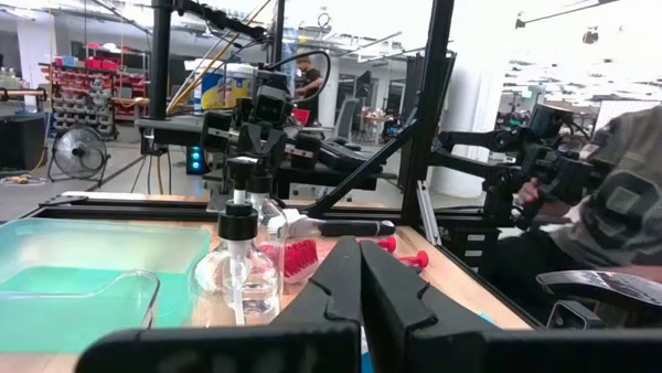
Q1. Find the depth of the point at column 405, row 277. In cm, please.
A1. 7.8

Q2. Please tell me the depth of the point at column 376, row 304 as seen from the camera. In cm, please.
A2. 8.0

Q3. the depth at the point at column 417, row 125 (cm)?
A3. 69.9

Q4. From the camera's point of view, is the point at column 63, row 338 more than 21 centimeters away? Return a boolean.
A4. True

